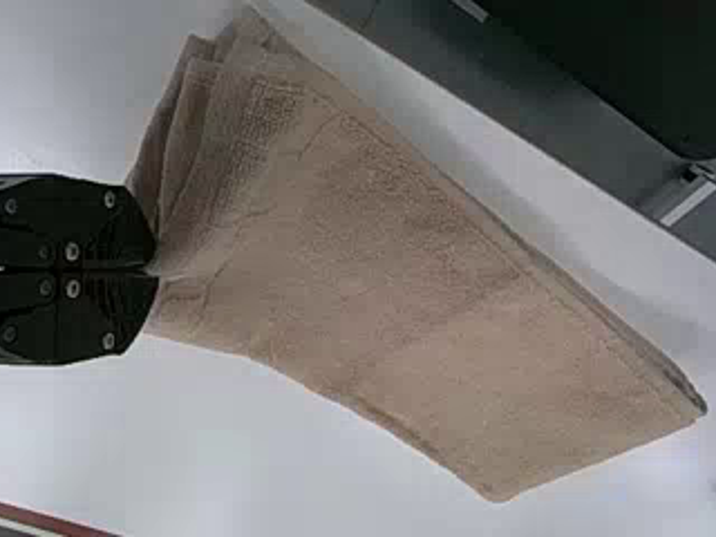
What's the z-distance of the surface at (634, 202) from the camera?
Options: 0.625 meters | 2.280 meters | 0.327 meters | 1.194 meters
1.194 meters
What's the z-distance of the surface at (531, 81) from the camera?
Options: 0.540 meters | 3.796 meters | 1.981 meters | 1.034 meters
1.034 meters
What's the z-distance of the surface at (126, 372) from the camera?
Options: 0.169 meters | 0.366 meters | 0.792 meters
0.366 meters
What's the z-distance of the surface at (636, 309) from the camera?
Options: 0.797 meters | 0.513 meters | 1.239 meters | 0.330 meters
0.330 meters
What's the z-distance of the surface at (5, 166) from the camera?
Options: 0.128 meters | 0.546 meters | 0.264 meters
0.264 meters
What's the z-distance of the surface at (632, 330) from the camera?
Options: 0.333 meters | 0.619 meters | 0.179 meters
0.333 meters
